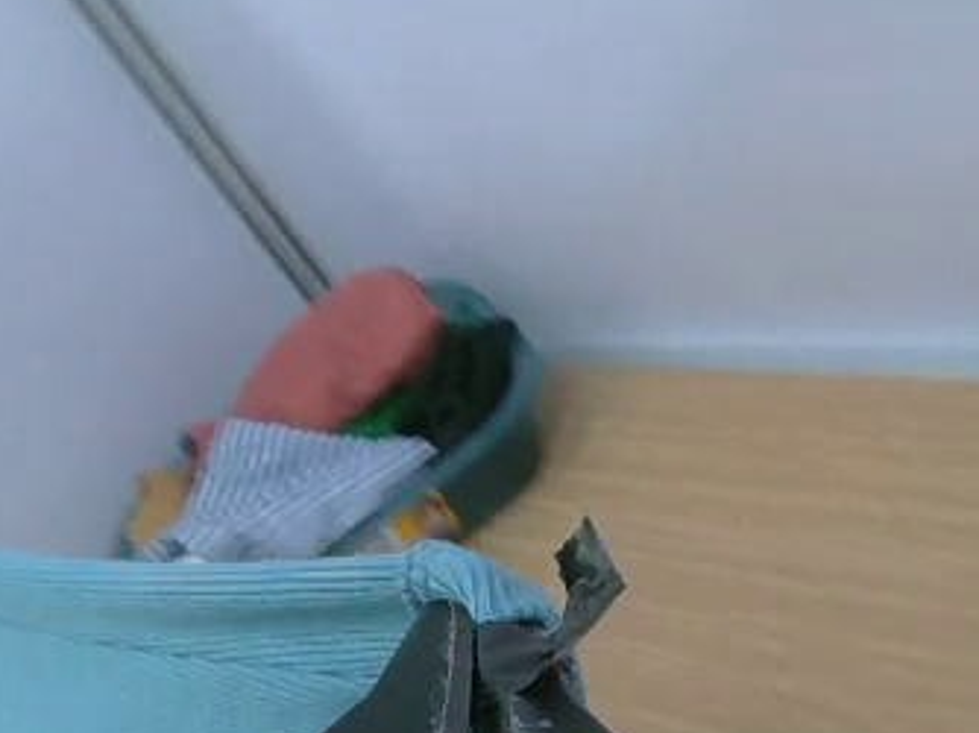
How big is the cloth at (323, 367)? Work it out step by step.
Real size: about 16.8 cm
Endpoints: (252, 421), (423, 292)
Size in pixels = sqrt((423 - 252)^2 + (421 - 292)^2) = 214 px
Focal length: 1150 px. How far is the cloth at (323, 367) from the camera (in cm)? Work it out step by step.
Depth = focal length * real size / size in pixels = 1150 * 16.8 / 214 = 90.3 cm
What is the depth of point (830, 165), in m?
0.684
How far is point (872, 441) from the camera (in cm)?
73.0
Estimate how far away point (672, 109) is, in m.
0.711
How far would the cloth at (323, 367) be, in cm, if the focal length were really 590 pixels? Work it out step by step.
Depth = focal length * real size / size in pixels = 590 * 16.8 / 214 = 46.3 cm
